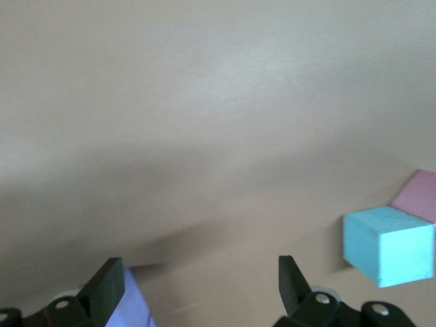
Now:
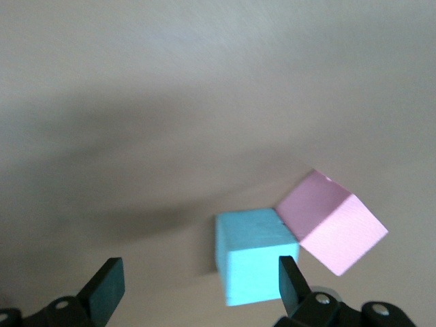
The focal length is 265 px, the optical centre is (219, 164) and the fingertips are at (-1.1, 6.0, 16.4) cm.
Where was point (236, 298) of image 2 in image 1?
[386, 279]
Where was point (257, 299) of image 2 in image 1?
[405, 280]
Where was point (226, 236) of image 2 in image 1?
[364, 226]
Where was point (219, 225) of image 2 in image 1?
[347, 224]
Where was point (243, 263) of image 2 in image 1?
[391, 245]
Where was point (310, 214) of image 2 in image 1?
[435, 202]
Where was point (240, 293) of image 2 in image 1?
[389, 274]
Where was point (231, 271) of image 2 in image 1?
[381, 253]
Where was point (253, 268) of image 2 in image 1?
[399, 249]
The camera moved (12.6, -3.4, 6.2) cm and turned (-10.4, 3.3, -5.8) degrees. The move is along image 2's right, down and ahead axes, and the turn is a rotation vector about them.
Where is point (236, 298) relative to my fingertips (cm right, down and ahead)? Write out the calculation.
Match in image 1: (386, 279)
Lens distortion: small
Corrected for the turn = (386, 279) rotated by (10.4, -3.3, 5.8) degrees = (347, 237)
Disparity in x = 347 - 236 = 111 px
Pixels from centre = 347 - 219 = 128 px
Depth = (focal length * move right - pixels from centre * move ahead) / disparity = (265 * 12.6 - 128 * 6.2) / 111 = (3339 - 793.6) / 111 = 2545.4 / 111 = 22.9 cm
Right of the camera = (x - centre x) * depth / focal length = (236 - 219) * 22.9 / 265 = 1.5 cm
Down from the camera = (y - centre y) * depth / focal length = (298 - 164) * 22.9 / 265 = 11.6 cm
From the fingertips = (right, down, depth) - fingertips = (1.5, 11.6, 22.9) - (-1.1, 6.0, 16.4) = (2.6, 5.6, 6.5) cm
Between the fingers? no
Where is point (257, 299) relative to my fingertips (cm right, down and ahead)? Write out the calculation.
Match in image 1: (405, 280)
Lens distortion: small
Corrected for the turn = (405, 280) rotated by (10.4, -3.3, 5.8) degrees = (363, 239)
Disparity in x = 363 - 257 = 106 px
Pixels from centre = 363 - 219 = 144 px
Depth = (focal length * move right - pixels from centre * move ahead) / disparity = (265 * 12.6 - 144 * 6.2) / 106 = (3339 - 892.8) / 106 = 2446.2 / 106 = 23.1 cm
Right of the camera ≈ 3.4 cm
Down from the camera ≈ 11.9 cm
From the fingertips = (right, down, depth) - fingertips = (3.4, 11.9, 23.1) - (-1.1, 6.0, 16.4) = (4.5, 5.9, 6.7) cm
Between the fingers? no
